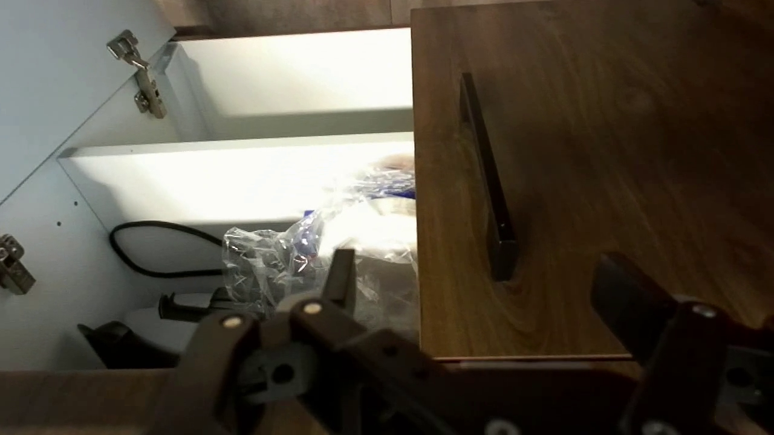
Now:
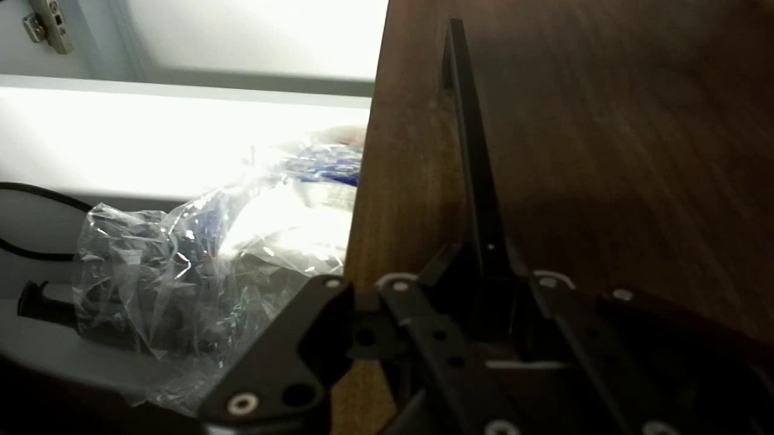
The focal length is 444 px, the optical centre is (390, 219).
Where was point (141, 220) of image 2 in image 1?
[260, 236]
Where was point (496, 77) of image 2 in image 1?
[501, 108]
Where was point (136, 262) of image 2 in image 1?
[262, 265]
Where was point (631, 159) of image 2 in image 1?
[600, 160]
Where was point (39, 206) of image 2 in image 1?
[166, 236]
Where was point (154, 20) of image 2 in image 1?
[220, 80]
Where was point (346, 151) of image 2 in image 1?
[398, 174]
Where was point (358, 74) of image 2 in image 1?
[391, 104]
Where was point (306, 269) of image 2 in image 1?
[385, 256]
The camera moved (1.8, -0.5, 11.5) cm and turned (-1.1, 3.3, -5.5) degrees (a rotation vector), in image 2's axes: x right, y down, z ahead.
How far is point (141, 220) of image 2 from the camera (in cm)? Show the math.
In image 1: (260, 236)
Lens distortion: small
Without the rotation = (260, 236) rotated by (1.1, -3.3, 5.5) degrees = (231, 214)
Parallax in x = 231 - 141 = 90 px
Pixels from centre = 231 - 390 = -159 px
Depth = (focal length · move right - pixels from centre · move ahead) / parallax = (444 · 1.8 - (-159) · 11.5) / 90 = (799.2 - (-1828.5)) / 90 = 2627.7 / 90 = 29.2 cm
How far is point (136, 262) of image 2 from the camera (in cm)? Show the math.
In image 1: (262, 265)
Lens distortion: small
Without the rotation = (262, 265) rotated by (1.1, -3.3, 5.5) degrees = (231, 243)
Parallax in x = 231 - 136 = 95 px
Pixels from centre = 231 - 390 = -159 px
Depth = (focal length · move right - pixels from centre · move ahead) / parallax = (444 · 1.8 - (-159) · 11.5) / 95 = (799.2 - (-1828.5)) / 95 = 2627.7 / 95 = 27.7 cm
